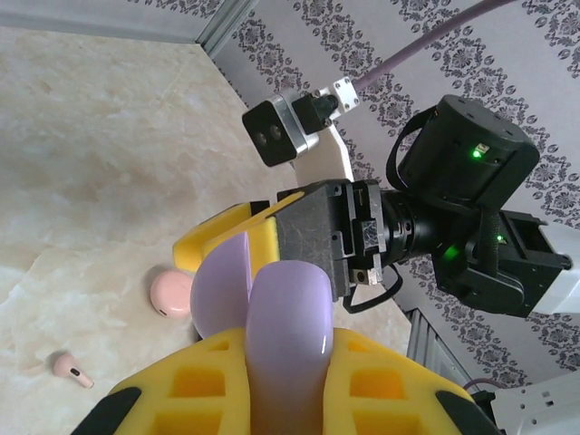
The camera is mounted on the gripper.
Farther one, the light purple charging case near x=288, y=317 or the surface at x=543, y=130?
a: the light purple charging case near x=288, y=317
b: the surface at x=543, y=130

b

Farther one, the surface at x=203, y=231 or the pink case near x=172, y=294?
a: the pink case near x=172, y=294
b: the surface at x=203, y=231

a

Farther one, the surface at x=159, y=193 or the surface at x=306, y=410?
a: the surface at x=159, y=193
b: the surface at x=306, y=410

a

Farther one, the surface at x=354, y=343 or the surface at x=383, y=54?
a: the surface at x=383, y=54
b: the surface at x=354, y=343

a

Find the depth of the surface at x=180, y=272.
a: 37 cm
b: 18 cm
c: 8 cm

a

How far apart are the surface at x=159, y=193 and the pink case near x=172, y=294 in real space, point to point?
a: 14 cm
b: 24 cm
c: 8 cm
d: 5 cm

a

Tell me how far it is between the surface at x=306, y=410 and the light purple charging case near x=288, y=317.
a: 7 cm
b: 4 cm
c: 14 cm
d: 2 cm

d

